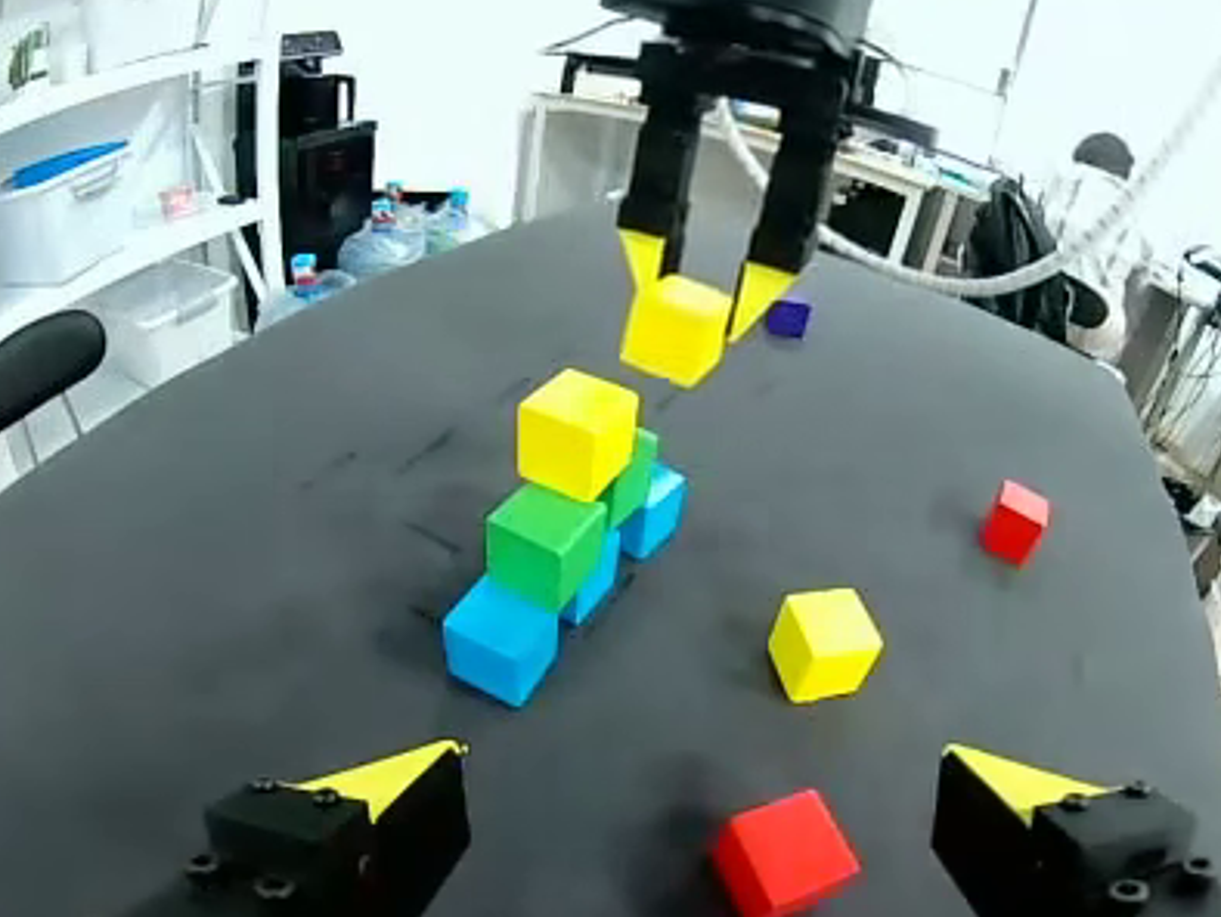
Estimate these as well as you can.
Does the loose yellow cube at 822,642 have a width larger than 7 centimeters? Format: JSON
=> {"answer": false}
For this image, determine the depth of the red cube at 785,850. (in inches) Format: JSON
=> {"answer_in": 6.6}
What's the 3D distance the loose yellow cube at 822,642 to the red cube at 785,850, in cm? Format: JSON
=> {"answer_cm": 8.3}
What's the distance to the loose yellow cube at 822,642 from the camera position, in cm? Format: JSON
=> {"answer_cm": 23.2}
